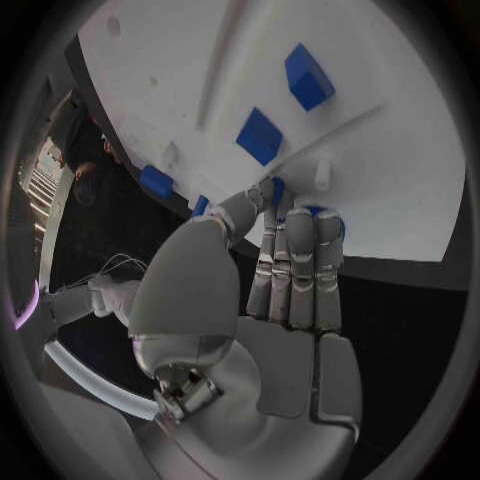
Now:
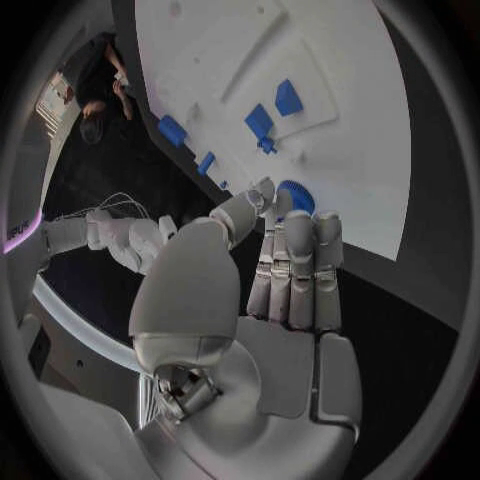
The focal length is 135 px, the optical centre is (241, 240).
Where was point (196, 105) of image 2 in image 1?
[172, 144]
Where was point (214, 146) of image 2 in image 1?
[204, 187]
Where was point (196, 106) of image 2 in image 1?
[172, 145]
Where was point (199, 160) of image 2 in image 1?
[192, 205]
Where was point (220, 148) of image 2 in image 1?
[212, 188]
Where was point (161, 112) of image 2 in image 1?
[141, 162]
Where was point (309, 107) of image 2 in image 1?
[342, 88]
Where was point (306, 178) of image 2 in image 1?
[333, 199]
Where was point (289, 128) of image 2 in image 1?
[309, 135]
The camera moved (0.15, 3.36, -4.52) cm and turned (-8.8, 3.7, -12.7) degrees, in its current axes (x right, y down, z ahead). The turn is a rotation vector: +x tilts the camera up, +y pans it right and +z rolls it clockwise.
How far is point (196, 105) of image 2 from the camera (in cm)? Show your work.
Match in image 1: (172, 144)
Lens distortion: too large to triangulate
Depth by eye ~ 15.5 cm
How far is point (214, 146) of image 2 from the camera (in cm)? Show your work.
Match in image 1: (204, 187)
Lens distortion: too large to triangulate
Depth by eye ~ 22.5 cm
